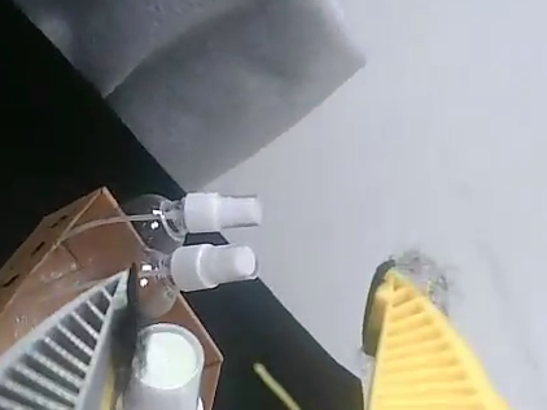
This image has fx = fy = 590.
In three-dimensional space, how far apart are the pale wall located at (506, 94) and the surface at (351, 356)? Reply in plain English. From the pale wall located at (506, 94) to the surface at (351, 356) it is 17.1 inches.
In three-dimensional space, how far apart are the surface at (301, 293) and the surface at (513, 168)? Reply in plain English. From the surface at (301, 293) to the surface at (513, 168) it is 13.6 inches.
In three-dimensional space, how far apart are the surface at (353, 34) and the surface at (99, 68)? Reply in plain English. From the surface at (353, 34) to the surface at (99, 68) it is 8.3 inches.
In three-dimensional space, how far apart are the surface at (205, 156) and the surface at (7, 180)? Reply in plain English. From the surface at (205, 156) to the surface at (7, 180) it is 9.4 inches.
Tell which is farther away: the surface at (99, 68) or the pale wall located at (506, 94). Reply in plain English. Of the pair the surface at (99, 68) and the pale wall located at (506, 94), the one farther out is the pale wall located at (506, 94).
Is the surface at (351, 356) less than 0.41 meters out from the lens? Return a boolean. False
